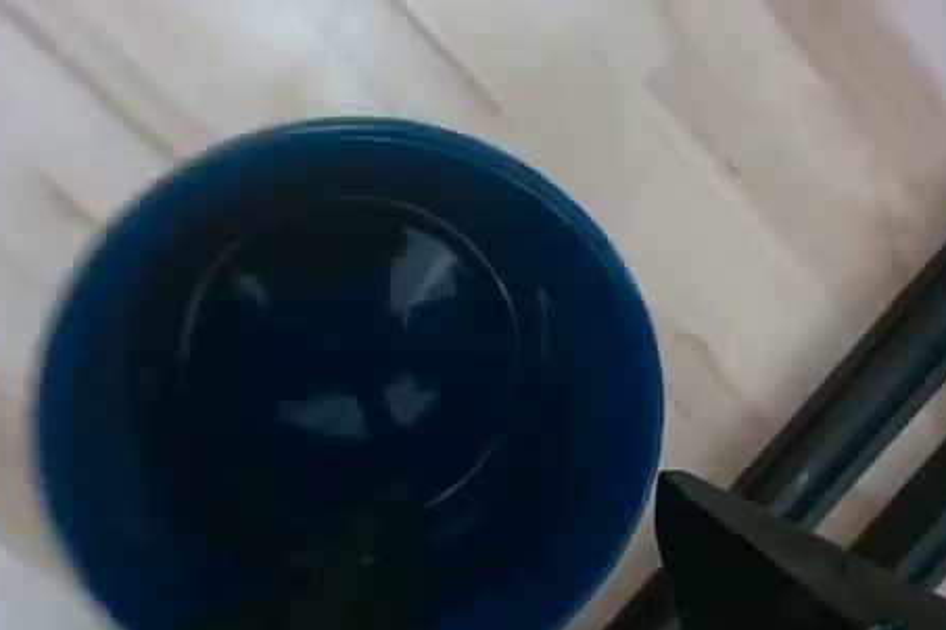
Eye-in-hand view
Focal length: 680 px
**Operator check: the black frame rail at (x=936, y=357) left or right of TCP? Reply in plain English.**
For the black frame rail at (x=936, y=357), it's right.

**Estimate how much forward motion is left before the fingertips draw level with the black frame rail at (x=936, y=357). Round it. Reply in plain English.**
Still 11 cm.

